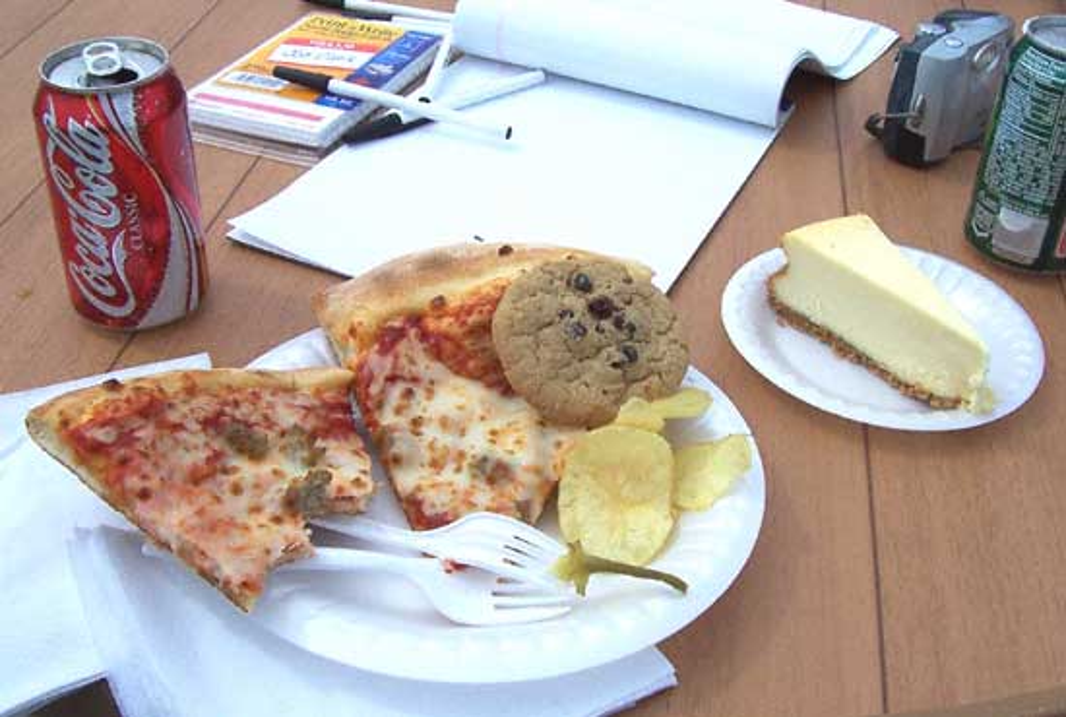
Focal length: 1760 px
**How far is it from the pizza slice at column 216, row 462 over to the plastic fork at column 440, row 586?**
In the real scene, the pizza slice at column 216, row 462 and the plastic fork at column 440, row 586 are separated by 95 mm, point to point.

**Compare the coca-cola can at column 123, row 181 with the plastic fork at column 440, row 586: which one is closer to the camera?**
When the coca-cola can at column 123, row 181 and the plastic fork at column 440, row 586 are compared by distance to the camera, the closer is the plastic fork.

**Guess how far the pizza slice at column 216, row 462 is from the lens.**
The camera is separated from the pizza slice at column 216, row 462 by 635 mm.

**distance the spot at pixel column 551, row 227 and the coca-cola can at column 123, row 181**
The distance from the spot at pixel column 551, row 227 to the coca-cola can at column 123, row 181 is 228 mm.

